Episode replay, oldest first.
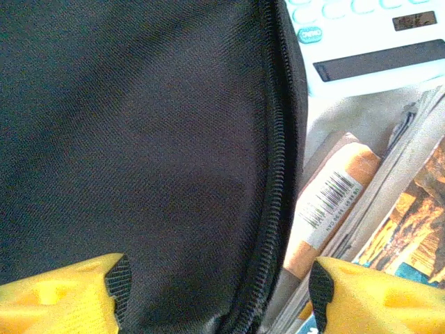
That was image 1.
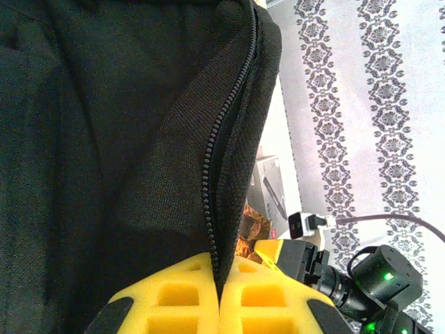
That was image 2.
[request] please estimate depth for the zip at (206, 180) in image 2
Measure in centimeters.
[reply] 8.7
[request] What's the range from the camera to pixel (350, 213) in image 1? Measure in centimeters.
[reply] 18.5
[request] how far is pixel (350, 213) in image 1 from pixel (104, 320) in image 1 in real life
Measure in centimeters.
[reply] 16.4
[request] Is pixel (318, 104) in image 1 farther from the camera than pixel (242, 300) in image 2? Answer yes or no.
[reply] yes
